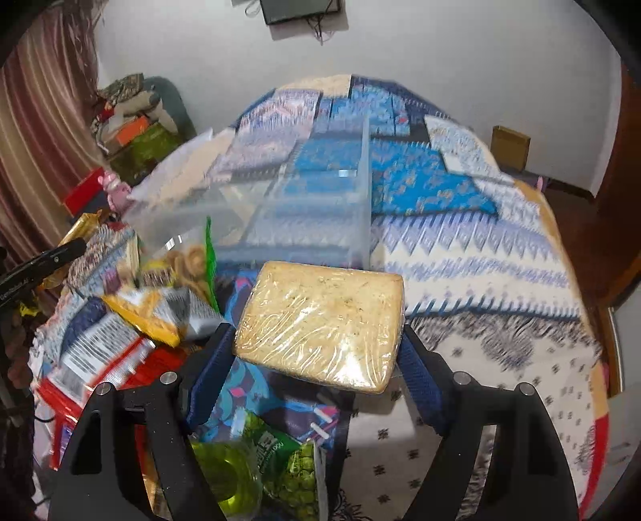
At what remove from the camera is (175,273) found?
176 mm

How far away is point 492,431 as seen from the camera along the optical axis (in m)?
0.089

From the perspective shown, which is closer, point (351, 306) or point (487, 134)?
point (351, 306)

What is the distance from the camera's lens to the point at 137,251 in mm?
298

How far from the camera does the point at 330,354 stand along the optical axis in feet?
0.308

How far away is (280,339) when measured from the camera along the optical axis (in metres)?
0.100

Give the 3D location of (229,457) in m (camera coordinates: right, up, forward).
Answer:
(-0.044, -0.101, 0.097)

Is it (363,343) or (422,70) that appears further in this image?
(422,70)

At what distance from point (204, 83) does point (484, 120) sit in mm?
1708

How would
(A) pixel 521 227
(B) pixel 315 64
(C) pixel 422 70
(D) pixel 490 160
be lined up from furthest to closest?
1. (B) pixel 315 64
2. (C) pixel 422 70
3. (D) pixel 490 160
4. (A) pixel 521 227

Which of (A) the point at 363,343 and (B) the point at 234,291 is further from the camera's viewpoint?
(B) the point at 234,291

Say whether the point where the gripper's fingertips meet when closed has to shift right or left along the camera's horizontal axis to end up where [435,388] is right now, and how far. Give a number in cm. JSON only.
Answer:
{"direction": "right", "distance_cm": 3.8}

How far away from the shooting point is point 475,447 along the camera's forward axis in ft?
0.130

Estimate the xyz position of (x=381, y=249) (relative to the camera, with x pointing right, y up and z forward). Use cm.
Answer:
(6.0, 1.5, 21.2)

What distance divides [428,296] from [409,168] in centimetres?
19.5

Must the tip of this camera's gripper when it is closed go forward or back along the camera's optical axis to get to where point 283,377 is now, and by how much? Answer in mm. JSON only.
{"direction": "forward", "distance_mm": 19}

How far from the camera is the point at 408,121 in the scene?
410 millimetres

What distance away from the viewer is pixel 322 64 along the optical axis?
3.268 feet

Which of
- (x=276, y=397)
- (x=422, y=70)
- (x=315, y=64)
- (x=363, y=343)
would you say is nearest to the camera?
(x=363, y=343)

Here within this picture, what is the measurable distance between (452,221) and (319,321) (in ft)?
0.580

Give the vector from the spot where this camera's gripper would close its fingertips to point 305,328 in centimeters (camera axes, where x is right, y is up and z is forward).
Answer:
(-0.4, 1.1, -2.7)

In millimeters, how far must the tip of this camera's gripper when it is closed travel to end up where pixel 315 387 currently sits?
41

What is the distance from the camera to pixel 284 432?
0.405 feet

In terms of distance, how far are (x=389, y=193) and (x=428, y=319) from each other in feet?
0.509

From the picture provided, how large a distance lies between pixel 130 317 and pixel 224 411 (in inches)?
3.42

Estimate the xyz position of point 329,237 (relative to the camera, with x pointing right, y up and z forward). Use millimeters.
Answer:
(12, 21, 181)

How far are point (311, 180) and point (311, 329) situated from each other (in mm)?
235
